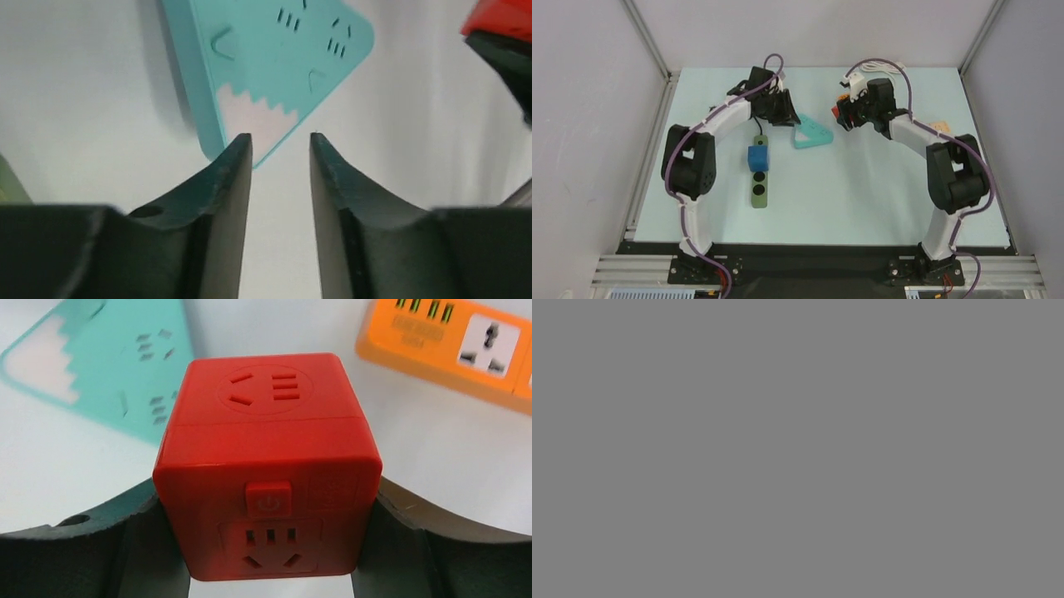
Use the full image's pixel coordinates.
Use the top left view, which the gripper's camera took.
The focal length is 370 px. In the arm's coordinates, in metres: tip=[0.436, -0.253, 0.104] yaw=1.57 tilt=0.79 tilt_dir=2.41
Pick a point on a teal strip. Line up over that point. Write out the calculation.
Teal strip: pixel (261, 29)
Spot straight below the gripper: (225, 108)
Error right in the image ≈ 0.026 m
Error up in the image ≈ 0.036 m
Image right, in the arm's axes = (cos(yaw), sin(yaw)) = (cos(1.57), sin(1.57)) = (0.001, 1.000)
Image up, in the arm's axes = (-sin(yaw), cos(yaw)) = (-1.000, 0.001)
Move = error right × image right + error up × image up = 0.026 × (0.001, 1.000) + 0.036 × (-1.000, 0.001) = (-0.036, 0.026) m
Target = tip + move = (0.436, -0.253) + (-0.036, 0.026) = (0.400, -0.227) m
Distance to move = √((-0.036)² + 0.026²) = 0.044 m
Lined up before moving (within 0.02 m)? 0.044 ≥ 0.02, so no
